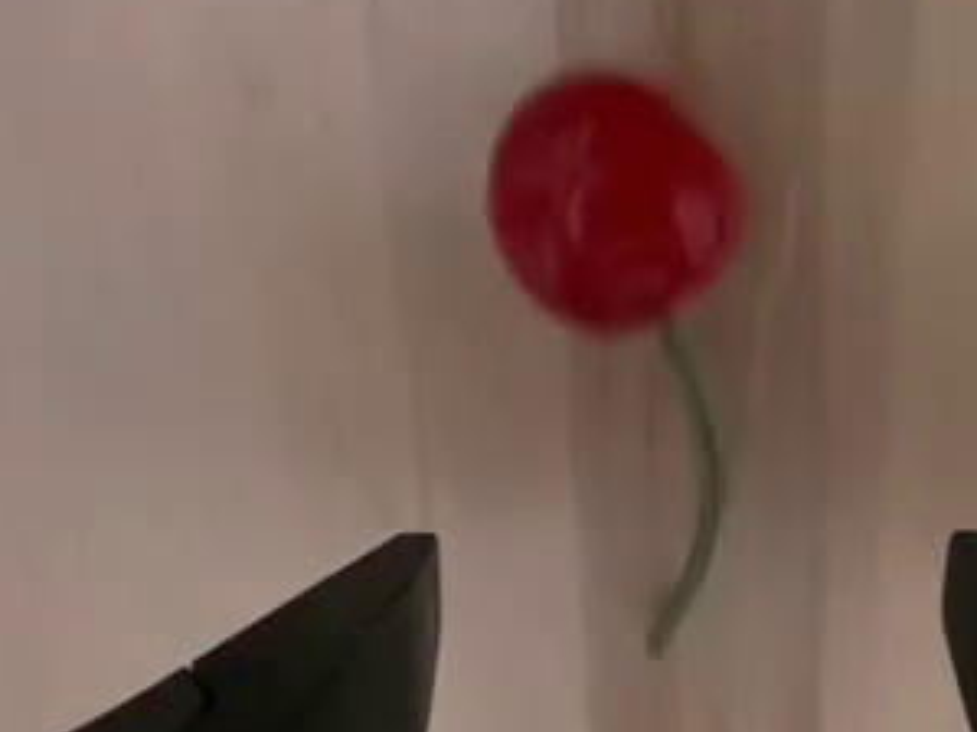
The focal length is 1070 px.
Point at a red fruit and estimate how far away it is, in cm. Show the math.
Pixel: (612, 187)
Opposite edges: (521, 107), (693, 299)
Apparent span = √((693 − 521)² + (299 − 107)²) = 258 px
Real span ≈ 2.5 cm
Distance = focal length × real span / apparent span = 1070 × 2.5 / 258 = 10.4 cm
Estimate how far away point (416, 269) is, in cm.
11.6
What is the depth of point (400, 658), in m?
0.090
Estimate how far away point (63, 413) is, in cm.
12.5
